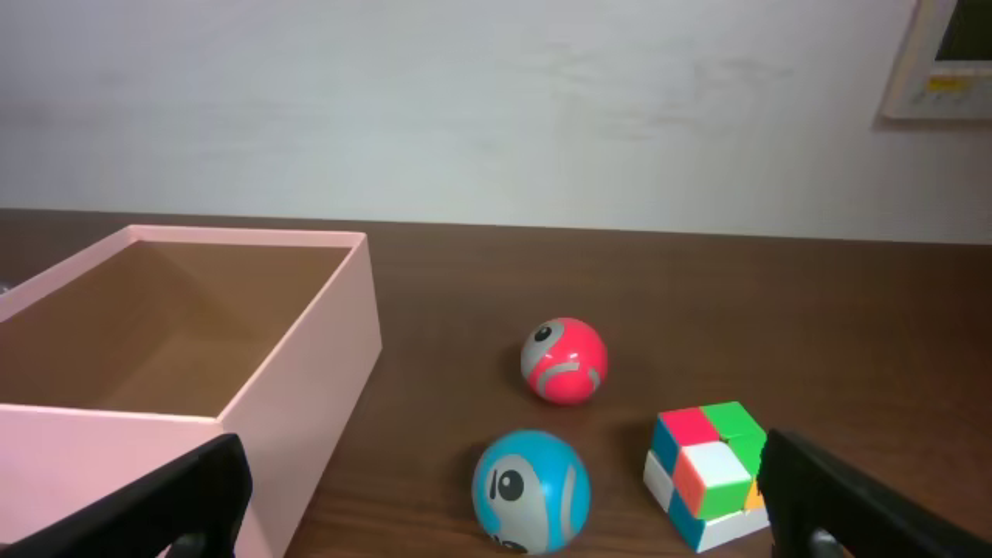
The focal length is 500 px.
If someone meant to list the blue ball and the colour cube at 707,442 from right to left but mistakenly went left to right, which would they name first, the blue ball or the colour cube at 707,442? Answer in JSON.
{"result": "the blue ball"}
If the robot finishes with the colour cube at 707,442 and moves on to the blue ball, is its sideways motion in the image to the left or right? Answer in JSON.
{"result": "left"}
